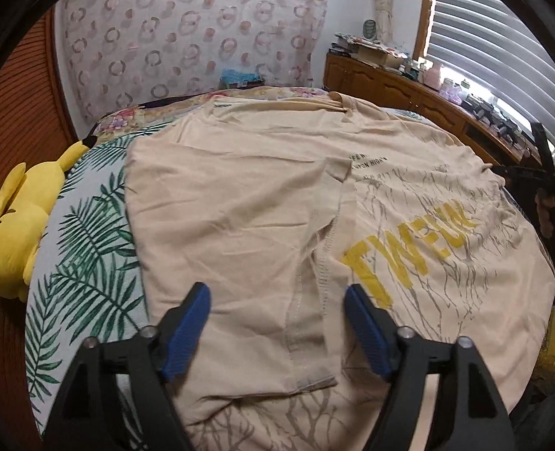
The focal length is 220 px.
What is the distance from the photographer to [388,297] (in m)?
0.116

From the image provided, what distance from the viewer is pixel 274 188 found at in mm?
169

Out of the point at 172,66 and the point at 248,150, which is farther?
the point at 172,66

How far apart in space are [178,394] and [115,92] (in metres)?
2.124

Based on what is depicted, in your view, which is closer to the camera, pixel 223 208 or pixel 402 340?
pixel 402 340

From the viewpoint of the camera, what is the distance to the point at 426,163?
0.232m

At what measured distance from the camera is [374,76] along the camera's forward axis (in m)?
1.325

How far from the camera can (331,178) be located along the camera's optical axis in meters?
0.183

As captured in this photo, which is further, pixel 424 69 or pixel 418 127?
pixel 424 69

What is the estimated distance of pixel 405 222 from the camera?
160mm

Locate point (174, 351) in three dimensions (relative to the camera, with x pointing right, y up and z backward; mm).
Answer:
(-37, -45, -65)

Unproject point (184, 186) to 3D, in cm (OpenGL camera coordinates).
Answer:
(-7.2, 3.1, -16.2)

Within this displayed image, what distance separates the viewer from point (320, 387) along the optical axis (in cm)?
8.2

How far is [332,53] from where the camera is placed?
1646 mm

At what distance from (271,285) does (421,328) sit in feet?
0.319

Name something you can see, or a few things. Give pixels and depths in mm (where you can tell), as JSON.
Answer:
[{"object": "leaf-print sheet", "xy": [81, 260]}, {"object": "yellow plush toy", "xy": [23, 220]}, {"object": "beige T-shirt", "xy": [245, 205], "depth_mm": 155}]

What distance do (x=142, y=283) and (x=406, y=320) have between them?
16.3 centimetres

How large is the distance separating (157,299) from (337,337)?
0.099 m
